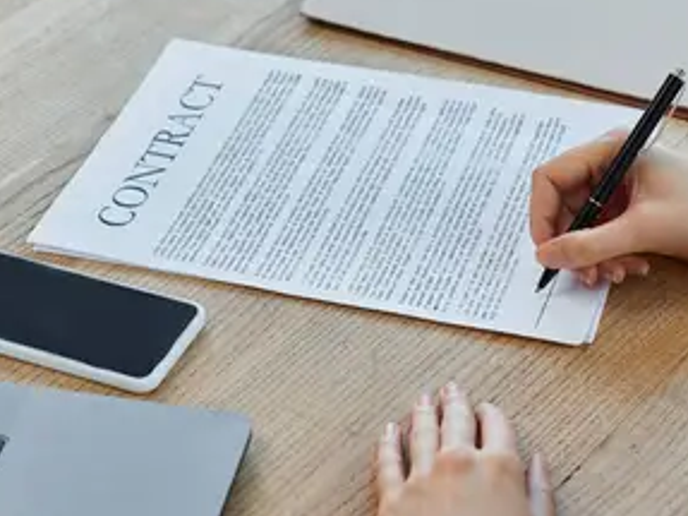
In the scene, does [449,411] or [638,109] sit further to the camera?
[638,109]

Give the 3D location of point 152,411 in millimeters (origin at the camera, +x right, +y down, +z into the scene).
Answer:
(-99, 80, 870)

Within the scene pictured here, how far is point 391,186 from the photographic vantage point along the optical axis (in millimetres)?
1011

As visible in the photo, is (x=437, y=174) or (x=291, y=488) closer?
(x=291, y=488)

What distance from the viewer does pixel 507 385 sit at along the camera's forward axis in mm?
886

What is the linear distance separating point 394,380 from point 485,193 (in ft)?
0.55

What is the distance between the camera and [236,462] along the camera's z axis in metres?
0.84

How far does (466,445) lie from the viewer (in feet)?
2.73

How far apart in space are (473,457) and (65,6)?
1.71ft

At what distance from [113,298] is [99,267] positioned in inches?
1.4

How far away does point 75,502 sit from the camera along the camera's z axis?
32.4 inches

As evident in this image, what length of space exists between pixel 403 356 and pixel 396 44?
302 mm

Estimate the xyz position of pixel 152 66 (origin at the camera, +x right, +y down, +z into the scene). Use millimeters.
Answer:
(-128, -128, 1123)

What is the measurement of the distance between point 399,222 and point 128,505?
10.2 inches

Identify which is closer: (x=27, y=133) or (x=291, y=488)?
(x=291, y=488)

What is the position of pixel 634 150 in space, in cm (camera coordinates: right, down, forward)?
(17, -6, 97)

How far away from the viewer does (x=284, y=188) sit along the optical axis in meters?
1.01

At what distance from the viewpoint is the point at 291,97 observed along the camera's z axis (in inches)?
42.9

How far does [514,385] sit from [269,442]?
13 centimetres

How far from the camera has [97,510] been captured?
2.68 ft

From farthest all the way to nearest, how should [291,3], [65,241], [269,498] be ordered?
[291,3]
[65,241]
[269,498]

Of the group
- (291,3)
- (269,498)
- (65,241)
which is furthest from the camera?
(291,3)

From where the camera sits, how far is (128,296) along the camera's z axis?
0.94 metres
